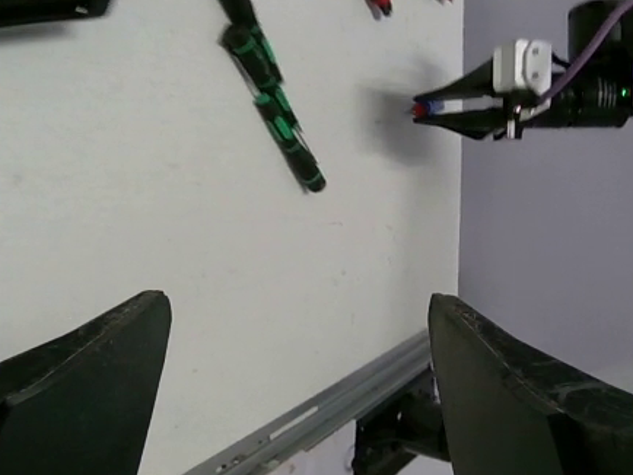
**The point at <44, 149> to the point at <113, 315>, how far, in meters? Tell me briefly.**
The estimated distance from the point at <113, 315> to the point at <44, 149> is 0.203 m.

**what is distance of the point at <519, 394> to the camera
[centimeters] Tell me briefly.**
From the viewpoint of this photo, the point at <519, 394> is 8.3 cm away.

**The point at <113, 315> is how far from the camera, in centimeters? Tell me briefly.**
The point at <113, 315> appears at a camera distance of 12.3 cm.

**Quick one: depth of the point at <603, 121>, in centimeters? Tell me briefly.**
The camera sees the point at <603, 121> at a depth of 55.3 cm.

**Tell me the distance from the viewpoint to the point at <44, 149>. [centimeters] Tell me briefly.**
The camera sees the point at <44, 149> at a depth of 29.1 cm.

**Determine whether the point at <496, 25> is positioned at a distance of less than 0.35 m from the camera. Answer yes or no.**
no

